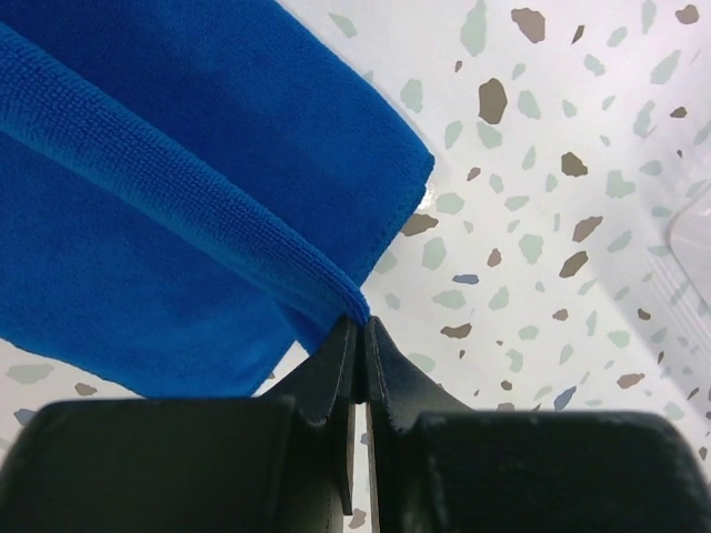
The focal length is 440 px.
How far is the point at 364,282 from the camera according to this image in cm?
23.8

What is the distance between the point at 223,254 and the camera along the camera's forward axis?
0.144 meters

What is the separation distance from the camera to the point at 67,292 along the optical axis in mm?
201

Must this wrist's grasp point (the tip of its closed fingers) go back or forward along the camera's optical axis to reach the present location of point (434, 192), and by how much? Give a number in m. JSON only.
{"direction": "forward", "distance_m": 0.077}

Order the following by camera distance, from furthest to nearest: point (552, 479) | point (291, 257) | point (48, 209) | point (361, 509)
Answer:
1. point (361, 509)
2. point (48, 209)
3. point (291, 257)
4. point (552, 479)

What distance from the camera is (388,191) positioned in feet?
0.701

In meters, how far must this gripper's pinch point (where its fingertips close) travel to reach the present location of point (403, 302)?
0.101

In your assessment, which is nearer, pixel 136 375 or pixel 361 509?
pixel 136 375

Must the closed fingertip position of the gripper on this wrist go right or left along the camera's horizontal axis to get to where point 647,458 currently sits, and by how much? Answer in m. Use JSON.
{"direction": "right", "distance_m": 0.022}

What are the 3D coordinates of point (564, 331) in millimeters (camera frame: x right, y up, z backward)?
(130, -38, -283)

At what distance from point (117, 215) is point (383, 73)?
0.136 meters

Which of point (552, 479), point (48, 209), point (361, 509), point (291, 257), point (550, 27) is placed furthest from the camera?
point (361, 509)

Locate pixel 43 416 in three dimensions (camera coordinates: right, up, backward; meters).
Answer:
(-0.025, -0.011, -0.033)

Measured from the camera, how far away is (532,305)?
0.882 ft

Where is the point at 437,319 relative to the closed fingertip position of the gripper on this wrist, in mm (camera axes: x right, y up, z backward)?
(44, -9, -107)

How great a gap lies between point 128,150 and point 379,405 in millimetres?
108

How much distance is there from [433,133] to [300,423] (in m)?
0.198

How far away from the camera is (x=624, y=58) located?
0.728 feet

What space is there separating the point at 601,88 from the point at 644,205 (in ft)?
0.260

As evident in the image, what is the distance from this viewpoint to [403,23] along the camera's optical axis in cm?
19.3

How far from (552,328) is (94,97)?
0.872 feet

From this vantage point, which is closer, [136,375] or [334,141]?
[334,141]

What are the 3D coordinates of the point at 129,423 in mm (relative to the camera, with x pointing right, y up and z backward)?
(-18, -11, -32)

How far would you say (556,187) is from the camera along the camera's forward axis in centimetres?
24.1

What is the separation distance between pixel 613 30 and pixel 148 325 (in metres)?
0.274

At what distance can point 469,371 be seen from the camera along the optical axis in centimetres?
27.7

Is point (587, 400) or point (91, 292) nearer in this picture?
point (91, 292)
